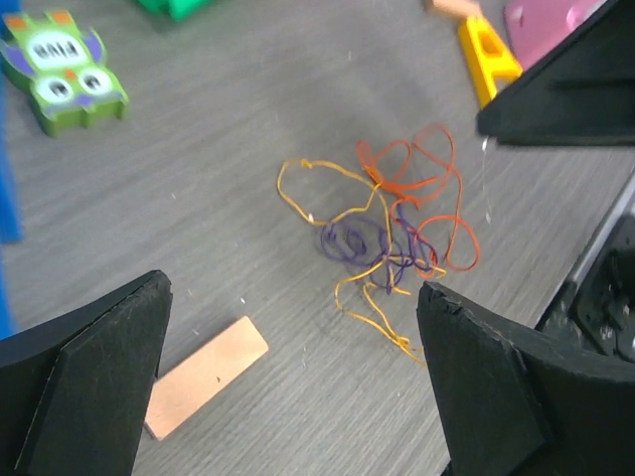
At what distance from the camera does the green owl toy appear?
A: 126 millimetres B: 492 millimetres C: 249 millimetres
C

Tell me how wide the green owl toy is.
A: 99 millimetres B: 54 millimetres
B

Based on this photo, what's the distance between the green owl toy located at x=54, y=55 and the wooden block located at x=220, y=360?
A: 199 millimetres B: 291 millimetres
A

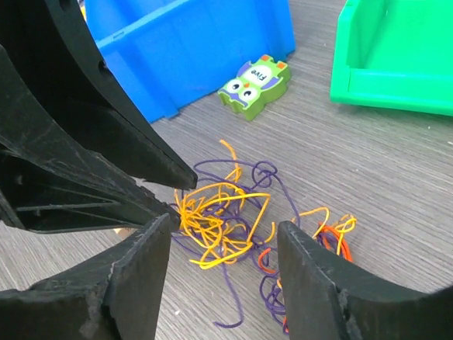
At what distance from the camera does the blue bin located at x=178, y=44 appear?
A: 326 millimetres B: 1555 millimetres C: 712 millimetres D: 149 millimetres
A

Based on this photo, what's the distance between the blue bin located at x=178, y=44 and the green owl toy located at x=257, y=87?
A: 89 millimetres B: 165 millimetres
A

